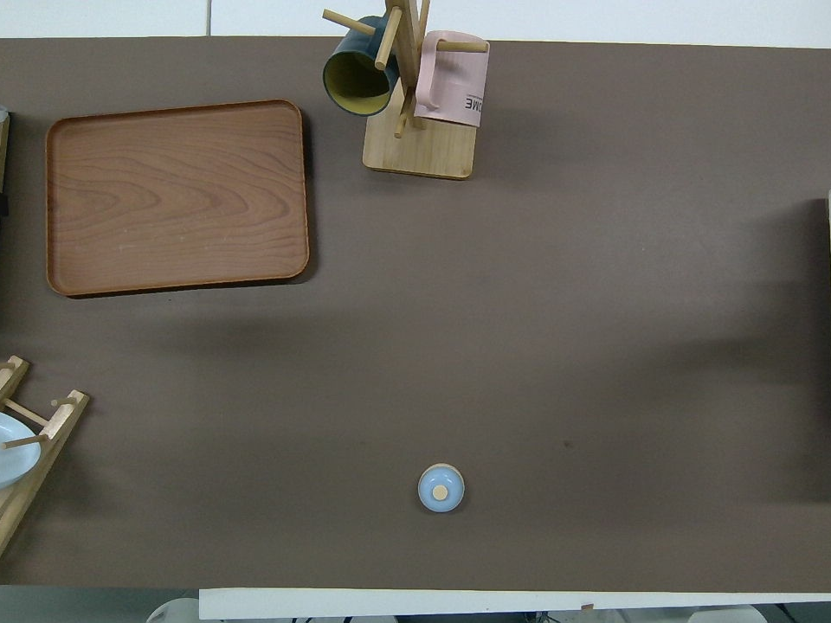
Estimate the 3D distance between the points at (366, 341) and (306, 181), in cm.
24.8
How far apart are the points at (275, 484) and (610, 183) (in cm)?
64.6
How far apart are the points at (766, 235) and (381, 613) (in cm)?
76.5
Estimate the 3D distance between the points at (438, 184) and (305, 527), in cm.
52.2
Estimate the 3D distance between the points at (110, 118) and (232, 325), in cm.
36.1
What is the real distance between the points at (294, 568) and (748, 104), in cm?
93.5
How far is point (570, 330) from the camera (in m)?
0.851
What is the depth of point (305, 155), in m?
0.866
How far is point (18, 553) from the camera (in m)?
0.816
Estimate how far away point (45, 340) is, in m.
0.846
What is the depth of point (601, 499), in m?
0.834
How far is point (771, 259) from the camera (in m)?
0.857
